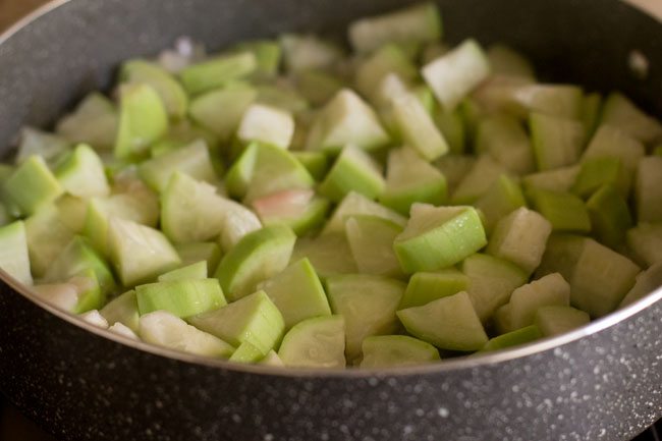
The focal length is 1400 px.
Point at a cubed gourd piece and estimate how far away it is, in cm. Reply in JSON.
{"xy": [244, 322], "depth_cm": 41.4}
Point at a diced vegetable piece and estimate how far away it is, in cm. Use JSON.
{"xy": [203, 214], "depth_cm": 47.5}
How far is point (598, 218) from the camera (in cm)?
46.9
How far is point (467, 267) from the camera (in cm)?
44.2
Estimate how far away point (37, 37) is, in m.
0.506
